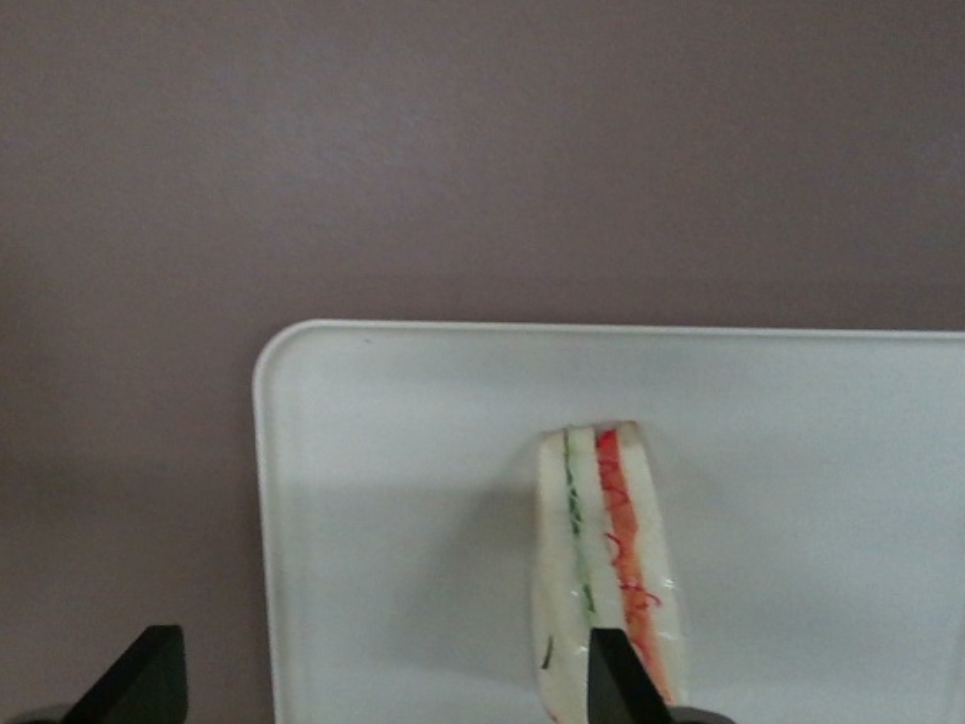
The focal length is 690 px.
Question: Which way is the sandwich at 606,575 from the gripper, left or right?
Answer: The answer is right.

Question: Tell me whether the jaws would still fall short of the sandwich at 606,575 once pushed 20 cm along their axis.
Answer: No.

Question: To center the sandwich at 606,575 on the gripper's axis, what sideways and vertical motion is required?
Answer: It's 8.1 cm right and 3.4 cm down.

